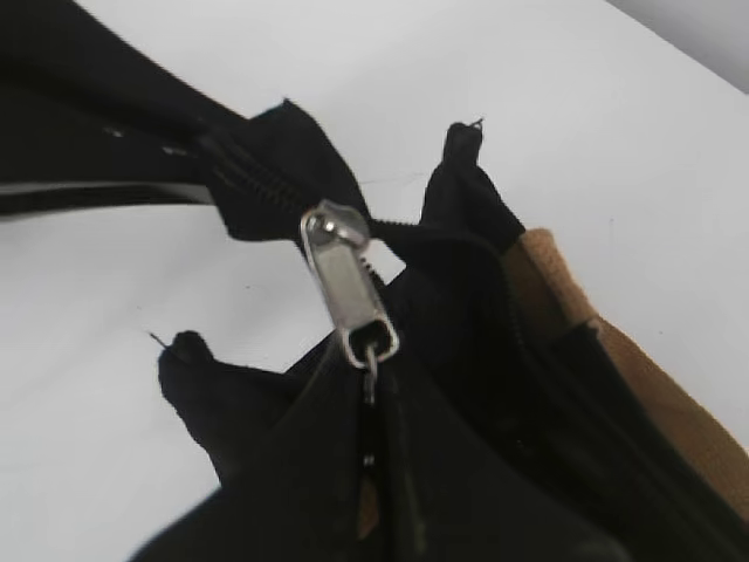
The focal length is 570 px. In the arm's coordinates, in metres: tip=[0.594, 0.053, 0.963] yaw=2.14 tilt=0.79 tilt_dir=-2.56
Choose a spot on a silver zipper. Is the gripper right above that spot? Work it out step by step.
Silver zipper: pixel (348, 292)
Spot straight below the gripper: (369, 437)
Offset right in the image ≈ -0.004 m
Offset up in the image ≈ 0.014 m
Image right, in the arm's axes = (cos(yaw), sin(yaw)) = (cos(2.14), sin(2.14)) = (-0.539, 0.842)
Image up, in the arm's axes = (-sin(yaw), cos(yaw)) = (-0.842, -0.539)
Move = offset right · image right + offset up · image up = -0.004 · (-0.539, 0.842) + 0.014 · (-0.842, -0.539) = (-0.010, -0.011) m
New position = tip + move = (0.594, 0.053) + (-0.010, -0.011) = (0.584, 0.042) m
Length of the move = √((-0.010)² + (-0.011)²) = 0.015 m
Lined up (within 0.02 m)? 0.015 < 0.02, so yes
